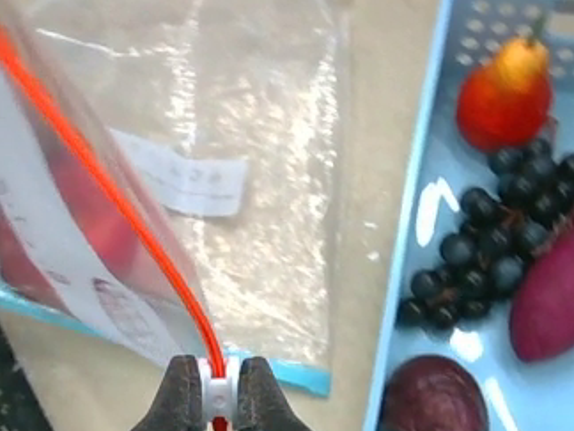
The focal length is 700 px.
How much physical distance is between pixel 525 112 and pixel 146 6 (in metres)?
0.288

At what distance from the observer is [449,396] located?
13.93 inches

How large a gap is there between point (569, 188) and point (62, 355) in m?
0.327

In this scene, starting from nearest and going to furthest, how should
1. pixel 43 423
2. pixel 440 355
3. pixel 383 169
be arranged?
pixel 440 355 < pixel 43 423 < pixel 383 169

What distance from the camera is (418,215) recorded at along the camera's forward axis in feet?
1.508

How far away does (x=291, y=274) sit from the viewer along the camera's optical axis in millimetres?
443

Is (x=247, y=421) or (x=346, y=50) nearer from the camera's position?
(x=247, y=421)

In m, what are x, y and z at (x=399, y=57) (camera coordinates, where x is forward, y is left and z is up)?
(0.517, -0.079, 0.110)

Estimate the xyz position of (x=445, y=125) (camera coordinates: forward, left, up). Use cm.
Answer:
(48.6, -10.5, 5.9)

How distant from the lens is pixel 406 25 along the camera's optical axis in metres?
0.529

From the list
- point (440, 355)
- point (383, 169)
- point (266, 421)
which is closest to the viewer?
point (266, 421)

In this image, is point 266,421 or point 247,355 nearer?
point 266,421

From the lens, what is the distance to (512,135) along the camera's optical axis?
1.473ft

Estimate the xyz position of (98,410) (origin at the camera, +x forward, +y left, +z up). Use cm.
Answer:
(41.7, 11.8, -12.1)

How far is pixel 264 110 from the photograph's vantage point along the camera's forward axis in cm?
48.3

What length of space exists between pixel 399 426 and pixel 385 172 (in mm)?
181

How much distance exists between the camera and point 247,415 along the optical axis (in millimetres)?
105

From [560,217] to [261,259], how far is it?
17.9cm

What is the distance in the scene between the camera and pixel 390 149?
1.592 feet

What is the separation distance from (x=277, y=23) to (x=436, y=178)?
161 millimetres

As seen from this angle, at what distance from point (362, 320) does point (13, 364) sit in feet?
0.746

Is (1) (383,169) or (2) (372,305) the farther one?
(1) (383,169)

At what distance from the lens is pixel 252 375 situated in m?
0.126
